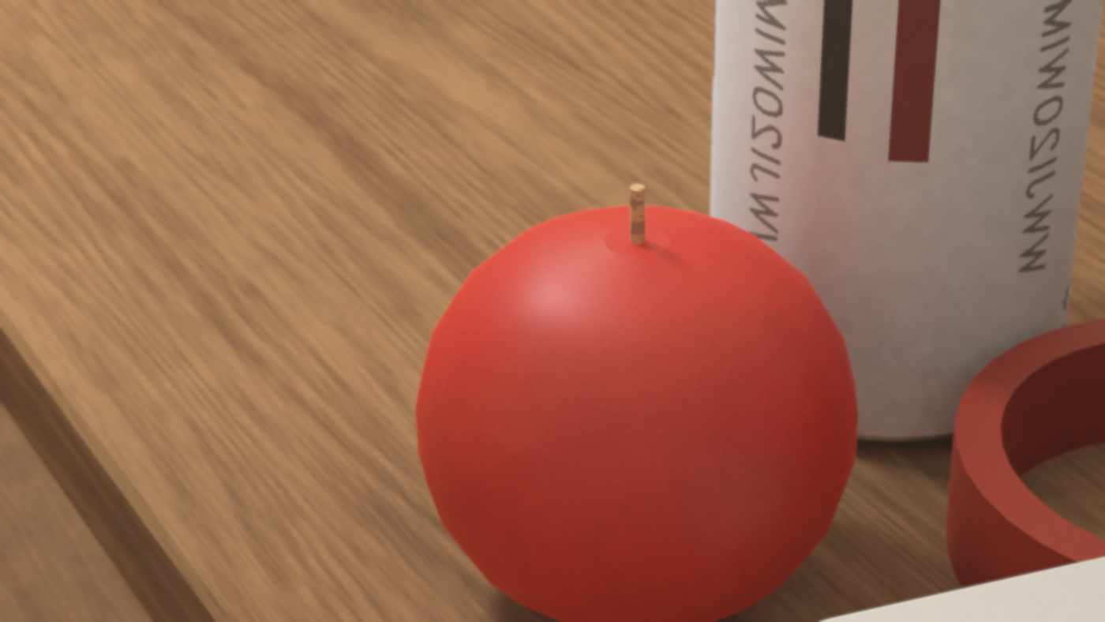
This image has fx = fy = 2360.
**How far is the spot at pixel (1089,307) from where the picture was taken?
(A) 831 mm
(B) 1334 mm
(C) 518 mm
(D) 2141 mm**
C

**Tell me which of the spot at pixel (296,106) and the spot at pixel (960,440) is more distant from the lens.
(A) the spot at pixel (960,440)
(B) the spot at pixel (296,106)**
B

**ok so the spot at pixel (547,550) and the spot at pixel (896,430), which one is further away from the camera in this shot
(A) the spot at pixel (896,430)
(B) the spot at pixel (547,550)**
A

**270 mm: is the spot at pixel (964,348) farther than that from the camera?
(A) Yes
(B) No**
A

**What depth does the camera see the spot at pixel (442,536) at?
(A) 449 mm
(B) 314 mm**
A

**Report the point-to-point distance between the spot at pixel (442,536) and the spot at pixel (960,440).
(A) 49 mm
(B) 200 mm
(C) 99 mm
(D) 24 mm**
C

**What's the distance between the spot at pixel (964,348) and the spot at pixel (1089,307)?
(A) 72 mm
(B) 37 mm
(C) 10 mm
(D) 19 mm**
A

